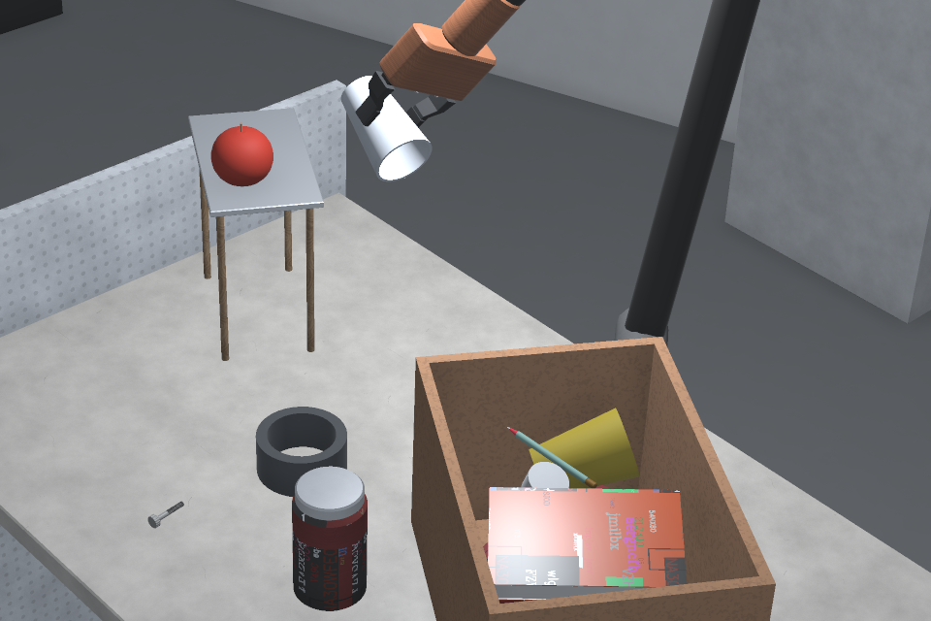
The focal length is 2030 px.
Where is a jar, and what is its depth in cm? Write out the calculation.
Pixel: (330, 539)
Endpoints: (329, 467), (329, 610)
Size in pixels = 610 − 467 = 143 px
Actual size ≈ 14.9 cm
Distance = focal length × actual size / size in pixels = 2030 × 14.9 / 143 = 211.5 cm
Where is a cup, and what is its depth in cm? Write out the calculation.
Pixel: (387, 135)
Endpoints: (359, 139), (406, 115)
Size in pixels = √((406 − 359)² + (139 − 115)²) = 53 px
Actual size ≈ 5.5 cm
Distance = focal length × actual size / size in pixels = 2030 × 5.5 / 53 = 210.7 cm
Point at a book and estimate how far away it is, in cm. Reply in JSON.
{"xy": [583, 540], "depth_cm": 193.7}
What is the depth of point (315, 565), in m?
2.027
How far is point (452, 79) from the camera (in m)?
2.118
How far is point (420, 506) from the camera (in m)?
2.110
